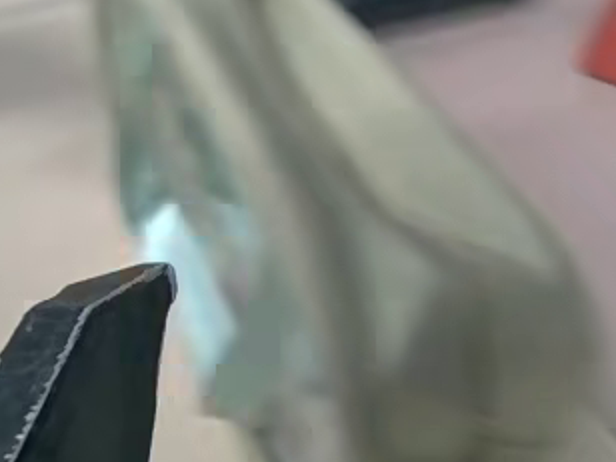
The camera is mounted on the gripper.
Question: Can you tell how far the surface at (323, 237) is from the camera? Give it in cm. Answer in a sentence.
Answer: In camera coordinates, the surface at (323, 237) has a depth of 22.1 centimeters.

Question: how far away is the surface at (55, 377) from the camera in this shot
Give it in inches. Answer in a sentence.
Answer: Measured from the camera, the surface at (55, 377) is 2.8 inches away.

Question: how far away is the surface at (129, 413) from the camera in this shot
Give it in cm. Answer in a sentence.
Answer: Measured from the camera, the surface at (129, 413) is 8.7 centimeters away.

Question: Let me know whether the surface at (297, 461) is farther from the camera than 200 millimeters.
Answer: Yes

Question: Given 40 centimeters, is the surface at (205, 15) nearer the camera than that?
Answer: Yes

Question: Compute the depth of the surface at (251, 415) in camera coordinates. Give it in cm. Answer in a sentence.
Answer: The range from the camera to the surface at (251, 415) is 28.4 centimeters.

